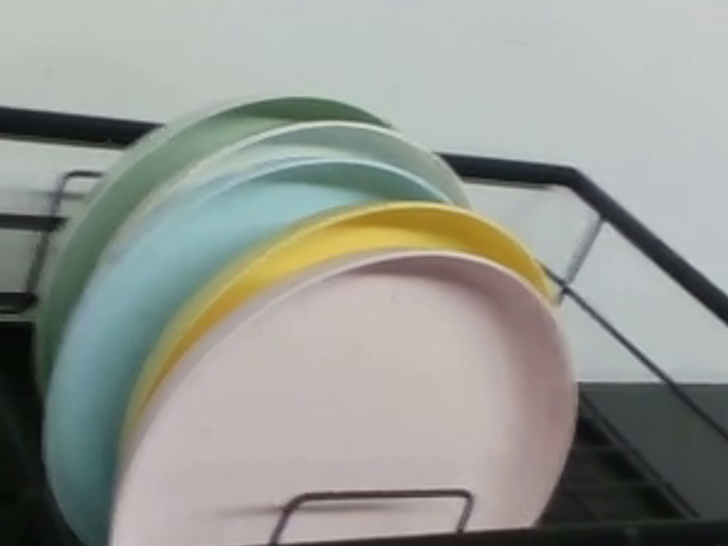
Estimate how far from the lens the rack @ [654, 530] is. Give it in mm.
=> Maybe 534 mm.
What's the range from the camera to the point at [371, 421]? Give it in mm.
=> The camera is 575 mm from the point at [371, 421].
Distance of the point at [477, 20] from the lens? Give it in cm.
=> The camera is 79.5 cm from the point at [477, 20].
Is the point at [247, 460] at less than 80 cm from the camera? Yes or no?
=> yes
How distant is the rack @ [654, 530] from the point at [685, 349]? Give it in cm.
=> The distance is about 51.2 cm.
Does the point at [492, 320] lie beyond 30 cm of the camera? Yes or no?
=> yes
